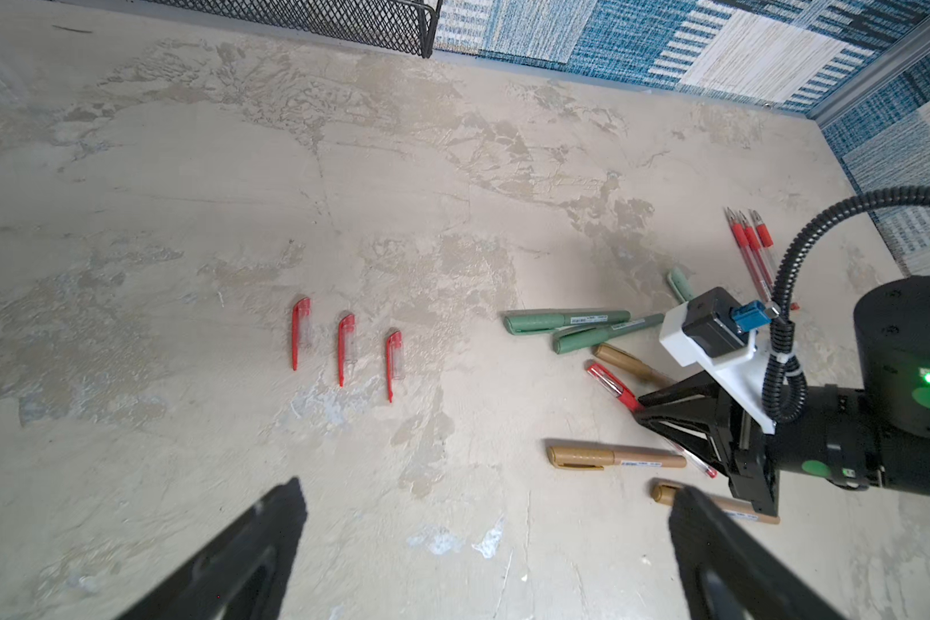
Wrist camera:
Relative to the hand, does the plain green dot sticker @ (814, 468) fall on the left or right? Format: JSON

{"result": "right"}

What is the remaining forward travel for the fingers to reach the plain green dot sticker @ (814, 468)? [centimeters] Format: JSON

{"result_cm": 11.3}

